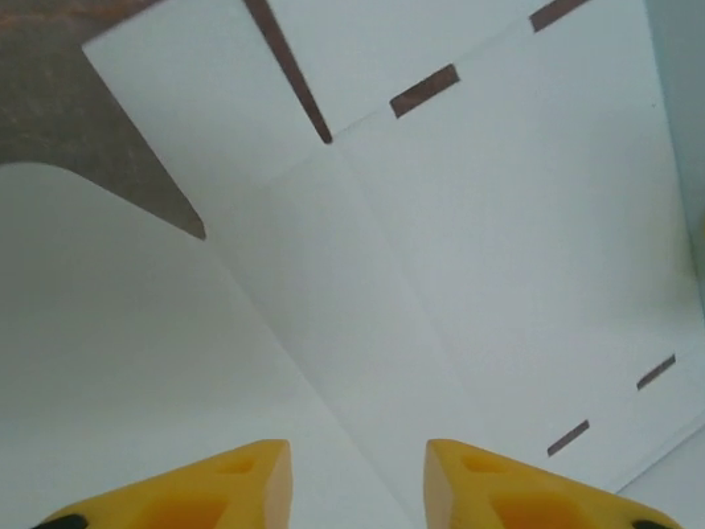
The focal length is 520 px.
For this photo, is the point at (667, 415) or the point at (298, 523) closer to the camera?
point at (298, 523)
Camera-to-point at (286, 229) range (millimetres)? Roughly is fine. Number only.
138
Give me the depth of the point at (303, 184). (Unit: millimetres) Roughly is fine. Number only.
136
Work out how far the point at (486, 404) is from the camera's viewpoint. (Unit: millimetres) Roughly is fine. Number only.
183
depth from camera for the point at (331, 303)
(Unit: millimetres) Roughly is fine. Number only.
148
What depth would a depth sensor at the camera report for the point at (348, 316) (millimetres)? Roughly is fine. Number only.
152
